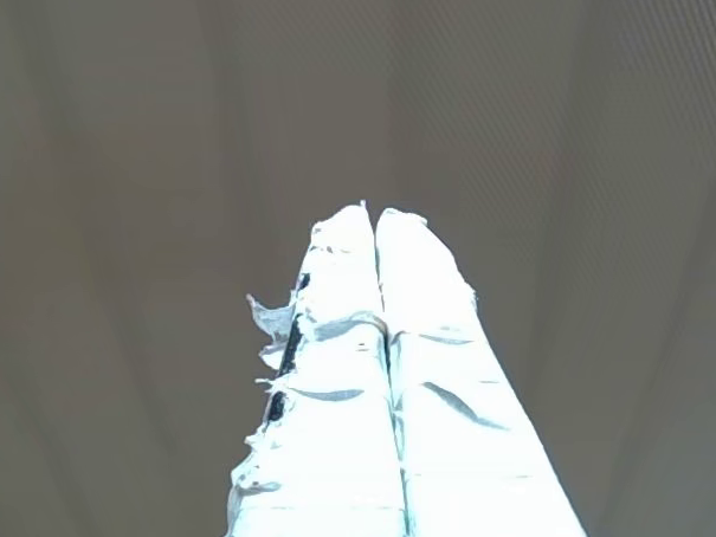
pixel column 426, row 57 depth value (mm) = 277
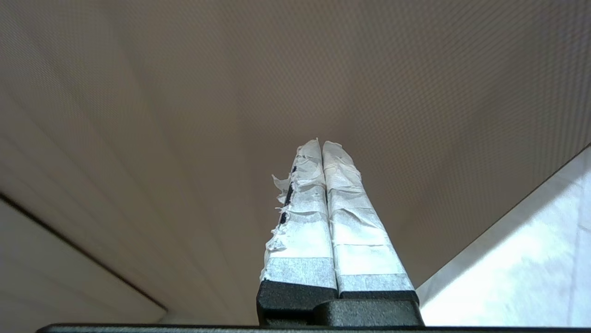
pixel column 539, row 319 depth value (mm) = 797
